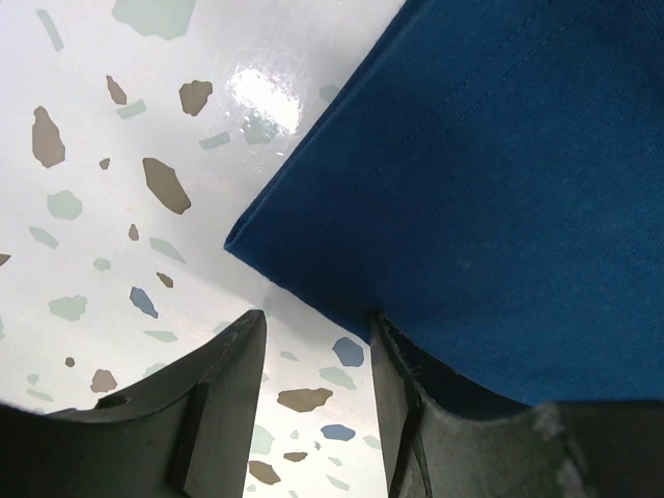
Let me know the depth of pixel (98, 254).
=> 0.16m.
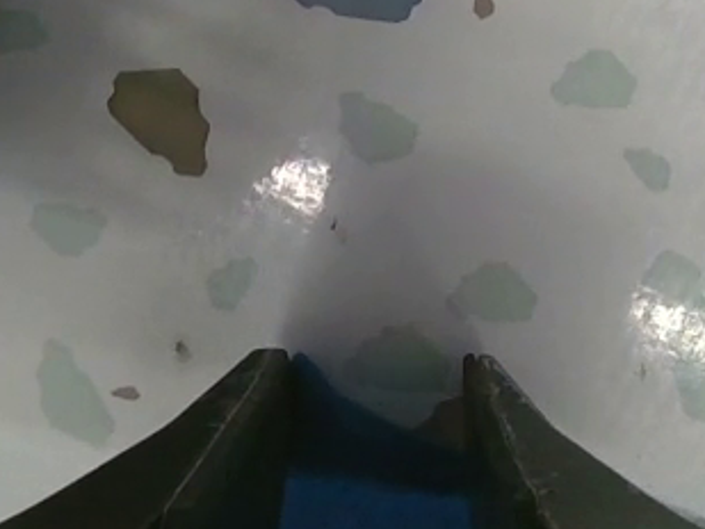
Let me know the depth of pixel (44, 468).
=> 0.18m.
